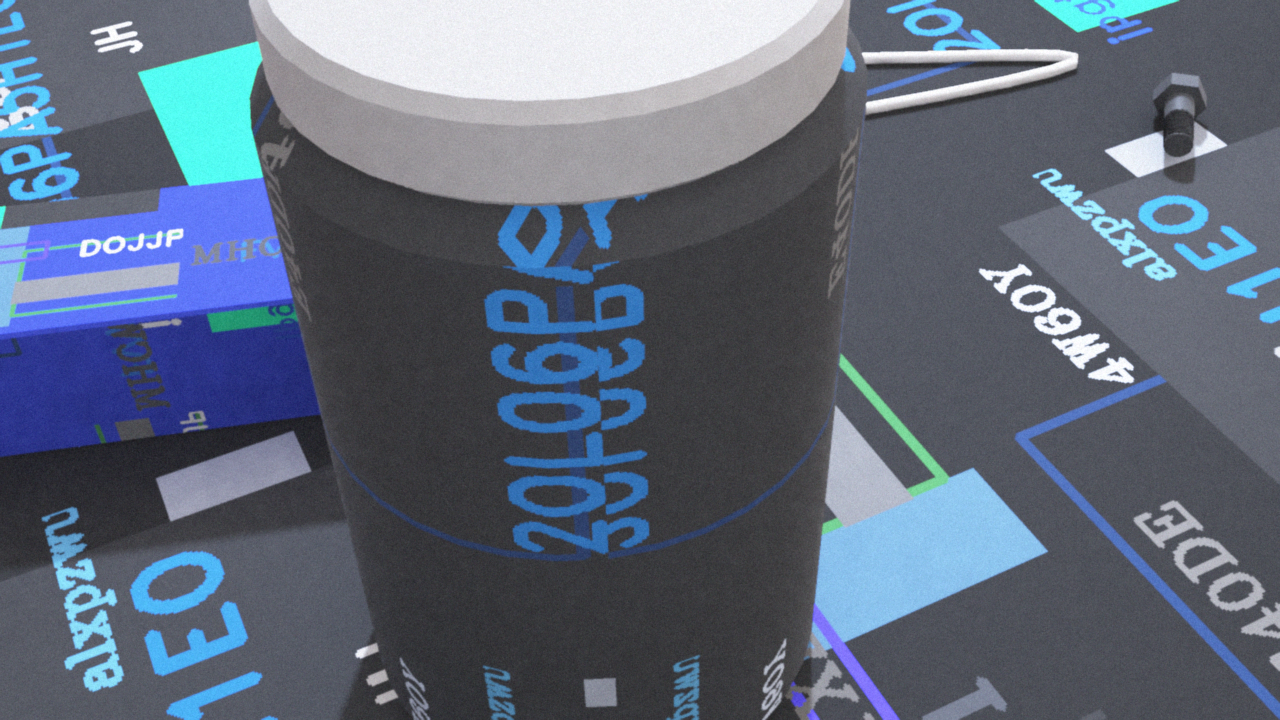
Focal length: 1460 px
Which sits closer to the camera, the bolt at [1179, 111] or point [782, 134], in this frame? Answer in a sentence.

Measured from the camera, the closer of the bolt at [1179, 111] and point [782, 134] is point [782, 134].

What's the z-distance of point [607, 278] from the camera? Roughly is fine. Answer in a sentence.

The estimated depth of point [607, 278] from the camera is 18 centimeters.

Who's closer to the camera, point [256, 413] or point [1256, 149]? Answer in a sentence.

Comparing point [256, 413] with point [1256, 149], the nearer to the camera is point [256, 413].

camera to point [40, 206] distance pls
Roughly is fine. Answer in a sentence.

Point [40, 206] has a depth from the camera of 34 centimeters.

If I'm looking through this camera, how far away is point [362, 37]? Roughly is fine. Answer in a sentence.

Along the camera's viewing axis, point [362, 37] is 17 centimeters out.

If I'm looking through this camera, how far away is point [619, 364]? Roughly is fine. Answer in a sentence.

From where the picture was taken, point [619, 364] is about 19 centimeters away.

